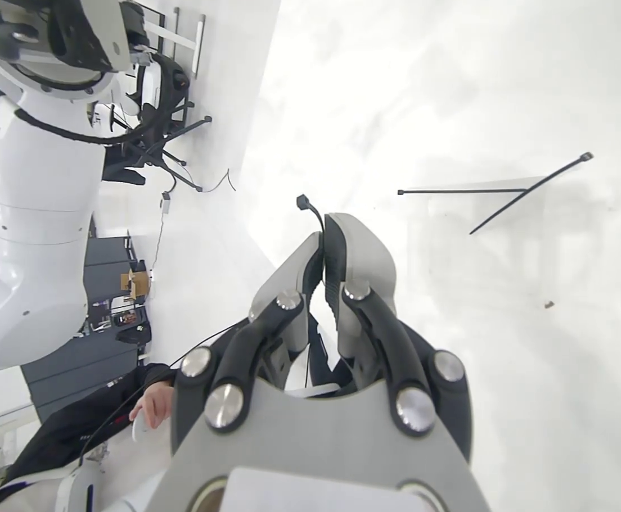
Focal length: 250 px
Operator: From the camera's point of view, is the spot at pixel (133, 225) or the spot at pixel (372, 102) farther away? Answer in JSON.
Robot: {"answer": "spot at pixel (133, 225)"}
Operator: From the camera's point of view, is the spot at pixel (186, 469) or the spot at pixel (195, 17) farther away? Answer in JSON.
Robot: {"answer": "spot at pixel (195, 17)"}
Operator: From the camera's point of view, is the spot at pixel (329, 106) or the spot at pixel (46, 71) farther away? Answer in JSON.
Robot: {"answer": "spot at pixel (329, 106)"}
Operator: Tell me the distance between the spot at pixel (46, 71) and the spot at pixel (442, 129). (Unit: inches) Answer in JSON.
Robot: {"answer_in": 12.6}
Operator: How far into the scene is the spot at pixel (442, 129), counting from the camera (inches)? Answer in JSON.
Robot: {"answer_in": 8.5}
